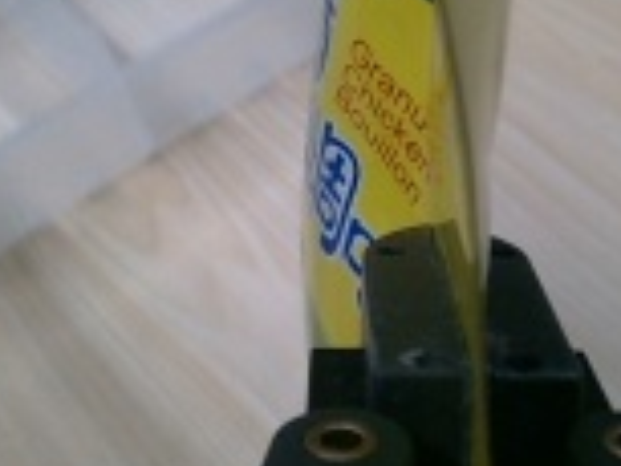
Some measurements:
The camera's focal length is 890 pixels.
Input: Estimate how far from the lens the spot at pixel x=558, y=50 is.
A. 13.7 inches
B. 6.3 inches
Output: A
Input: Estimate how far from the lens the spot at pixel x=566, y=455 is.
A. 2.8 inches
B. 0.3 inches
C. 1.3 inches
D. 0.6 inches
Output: A
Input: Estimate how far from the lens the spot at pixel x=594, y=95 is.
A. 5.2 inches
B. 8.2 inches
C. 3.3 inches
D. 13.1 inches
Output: D
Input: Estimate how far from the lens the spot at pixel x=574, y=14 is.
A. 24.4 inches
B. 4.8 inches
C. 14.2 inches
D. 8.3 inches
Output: C
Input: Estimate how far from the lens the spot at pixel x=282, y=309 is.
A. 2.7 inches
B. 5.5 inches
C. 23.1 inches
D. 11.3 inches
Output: D
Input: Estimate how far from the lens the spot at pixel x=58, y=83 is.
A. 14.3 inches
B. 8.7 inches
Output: A
